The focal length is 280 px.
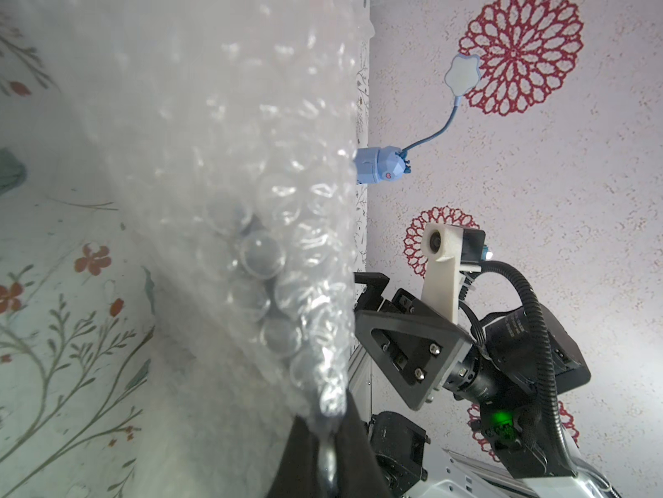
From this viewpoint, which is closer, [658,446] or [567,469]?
[567,469]

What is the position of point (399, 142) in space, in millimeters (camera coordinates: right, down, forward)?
(159, -235, 653)

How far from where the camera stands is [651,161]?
19.03 inches

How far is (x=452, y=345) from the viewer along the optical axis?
20.0cm

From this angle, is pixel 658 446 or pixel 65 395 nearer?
pixel 65 395

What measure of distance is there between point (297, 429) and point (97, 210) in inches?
5.91

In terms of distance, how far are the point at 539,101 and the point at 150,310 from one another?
0.696 m

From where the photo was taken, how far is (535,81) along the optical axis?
1.737ft

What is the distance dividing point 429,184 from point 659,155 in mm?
379

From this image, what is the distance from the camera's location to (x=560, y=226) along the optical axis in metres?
0.551

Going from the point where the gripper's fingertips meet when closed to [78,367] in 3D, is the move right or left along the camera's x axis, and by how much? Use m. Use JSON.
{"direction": "left", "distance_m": 0.130}

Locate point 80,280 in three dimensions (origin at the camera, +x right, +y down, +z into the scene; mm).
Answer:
(-127, 15, 141)

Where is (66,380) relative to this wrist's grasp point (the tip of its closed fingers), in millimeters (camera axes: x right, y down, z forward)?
(-132, 11, 43)

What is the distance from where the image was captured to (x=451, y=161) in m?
0.613

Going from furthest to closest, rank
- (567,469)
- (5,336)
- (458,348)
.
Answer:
(567,469) > (458,348) > (5,336)

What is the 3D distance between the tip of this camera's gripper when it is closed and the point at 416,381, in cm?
13.9

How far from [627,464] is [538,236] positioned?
0.469m

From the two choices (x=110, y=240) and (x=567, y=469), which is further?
(x=567, y=469)

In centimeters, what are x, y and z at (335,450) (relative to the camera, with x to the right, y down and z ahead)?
(0.1, 4.6, 6.8)

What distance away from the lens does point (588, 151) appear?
1.689ft

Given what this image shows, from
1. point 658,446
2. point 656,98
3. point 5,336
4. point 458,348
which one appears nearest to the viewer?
point 5,336

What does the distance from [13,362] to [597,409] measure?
0.866 meters

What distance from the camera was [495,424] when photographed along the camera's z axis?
0.876 feet

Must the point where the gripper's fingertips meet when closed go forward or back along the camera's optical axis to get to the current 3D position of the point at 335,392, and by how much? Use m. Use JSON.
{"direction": "back", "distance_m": 0.022}

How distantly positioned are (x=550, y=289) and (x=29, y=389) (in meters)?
0.744

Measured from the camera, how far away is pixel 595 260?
536 millimetres

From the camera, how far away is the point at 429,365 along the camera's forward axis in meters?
0.207
